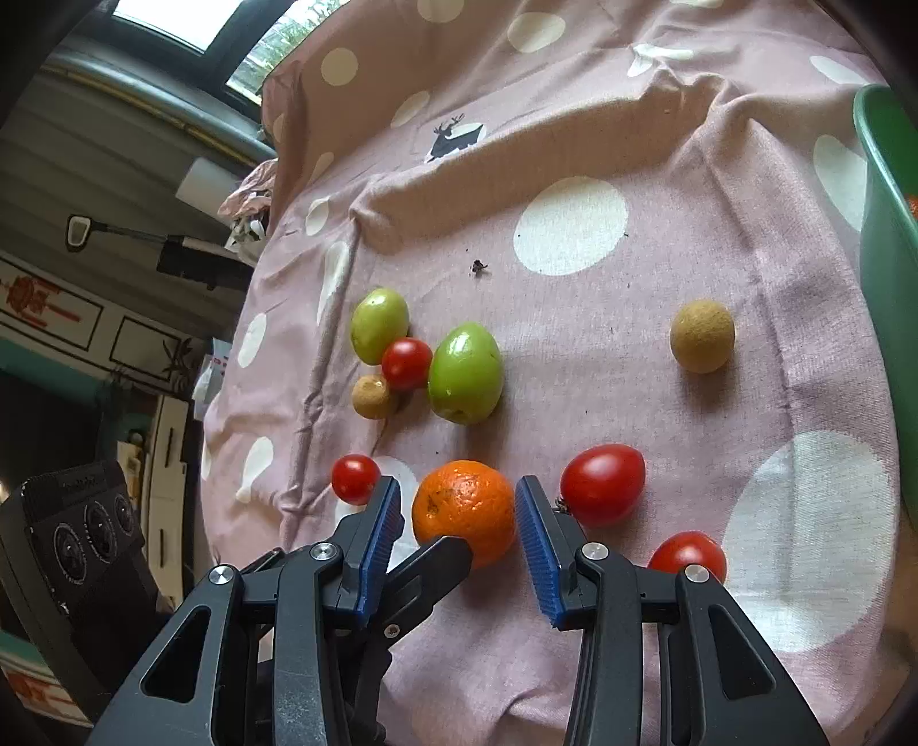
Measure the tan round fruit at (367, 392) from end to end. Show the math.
Actual span ≈ 2.7 cm
Edge pixels: (358, 379), (386, 418)
Apparent span = √((386 − 358)² + (418 − 379)²) = 48 px
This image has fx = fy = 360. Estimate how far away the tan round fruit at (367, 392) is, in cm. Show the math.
Depth = focal length × actual span ÷ apparent span = 360 × 2.7 ÷ 48 = 20.3 cm
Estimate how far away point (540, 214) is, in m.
0.185
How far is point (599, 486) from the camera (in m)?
0.108
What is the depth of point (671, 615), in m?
0.061
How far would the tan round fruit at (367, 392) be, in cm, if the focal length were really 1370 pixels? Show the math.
Depth = focal length × actual span ÷ apparent span = 1370 × 2.7 ÷ 48 = 77.1 cm
